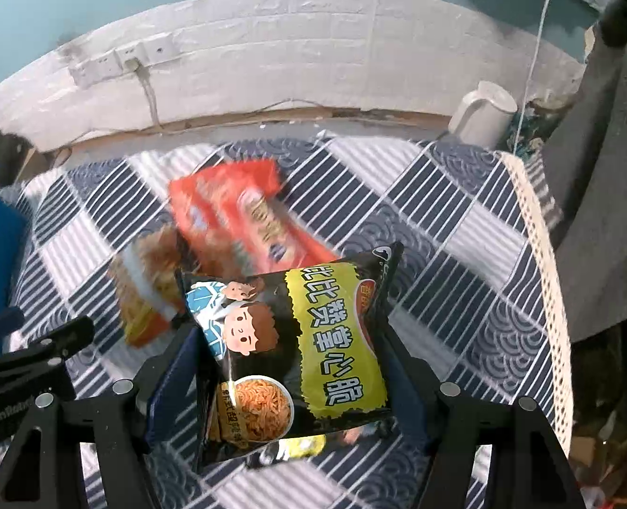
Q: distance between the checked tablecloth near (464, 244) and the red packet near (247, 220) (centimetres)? 20.1 cm
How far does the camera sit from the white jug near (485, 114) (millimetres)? 575 mm
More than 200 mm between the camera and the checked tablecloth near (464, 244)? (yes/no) Yes
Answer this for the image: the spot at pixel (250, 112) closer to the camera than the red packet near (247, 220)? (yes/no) No
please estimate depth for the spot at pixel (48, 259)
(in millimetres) 214 mm
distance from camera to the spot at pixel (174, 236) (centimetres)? 22.0 cm
